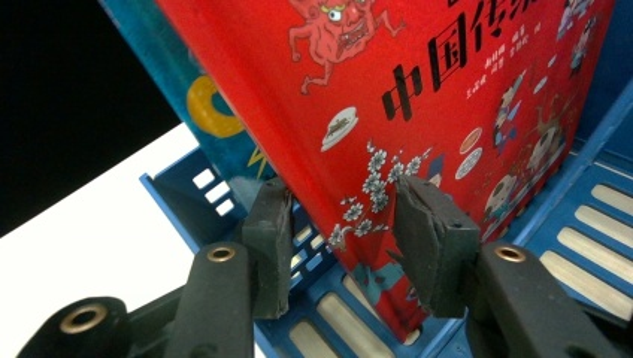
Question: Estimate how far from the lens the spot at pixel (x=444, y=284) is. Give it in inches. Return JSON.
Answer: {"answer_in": 3.0}

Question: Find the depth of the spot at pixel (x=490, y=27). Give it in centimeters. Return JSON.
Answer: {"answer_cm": 9.8}

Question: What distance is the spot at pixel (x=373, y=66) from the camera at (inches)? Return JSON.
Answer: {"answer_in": 3.1}

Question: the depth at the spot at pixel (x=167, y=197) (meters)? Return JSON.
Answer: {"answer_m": 0.201}

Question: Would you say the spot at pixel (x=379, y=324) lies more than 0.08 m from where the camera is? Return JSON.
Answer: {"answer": true}

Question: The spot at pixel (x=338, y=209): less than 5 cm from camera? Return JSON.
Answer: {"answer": false}

